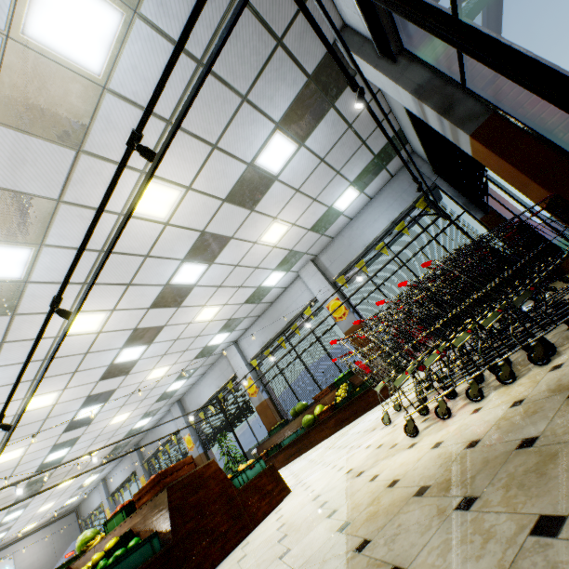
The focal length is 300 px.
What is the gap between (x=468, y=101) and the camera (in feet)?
12.2

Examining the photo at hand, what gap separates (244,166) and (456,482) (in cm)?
561

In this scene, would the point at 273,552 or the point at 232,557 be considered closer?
the point at 273,552

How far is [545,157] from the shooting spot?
10.8 feet

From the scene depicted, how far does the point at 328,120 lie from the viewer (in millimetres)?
6051

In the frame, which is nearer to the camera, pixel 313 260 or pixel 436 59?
pixel 436 59

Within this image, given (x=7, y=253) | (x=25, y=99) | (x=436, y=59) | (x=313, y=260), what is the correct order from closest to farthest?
(x=25, y=99)
(x=436, y=59)
(x=7, y=253)
(x=313, y=260)

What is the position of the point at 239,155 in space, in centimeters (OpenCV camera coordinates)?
(-84, -238, 549)

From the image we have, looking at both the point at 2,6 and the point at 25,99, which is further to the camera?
the point at 25,99

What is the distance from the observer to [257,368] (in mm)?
12073

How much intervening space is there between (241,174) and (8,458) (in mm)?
12064

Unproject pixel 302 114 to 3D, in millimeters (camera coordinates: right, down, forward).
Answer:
(336, -3183, 5575)

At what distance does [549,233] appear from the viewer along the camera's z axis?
20.2 ft

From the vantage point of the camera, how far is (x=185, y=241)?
21.2ft

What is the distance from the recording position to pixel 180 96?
4148mm

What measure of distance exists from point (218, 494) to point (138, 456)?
1674 cm

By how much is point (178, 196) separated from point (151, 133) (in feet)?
4.16

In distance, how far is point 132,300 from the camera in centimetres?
701

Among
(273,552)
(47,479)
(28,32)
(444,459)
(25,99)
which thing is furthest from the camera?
(47,479)

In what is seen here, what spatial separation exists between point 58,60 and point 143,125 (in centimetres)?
177

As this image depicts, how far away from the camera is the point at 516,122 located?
11.2ft

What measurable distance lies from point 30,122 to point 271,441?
10.6 m

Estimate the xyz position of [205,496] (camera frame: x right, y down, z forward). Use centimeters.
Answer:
(-96, 254, 357)
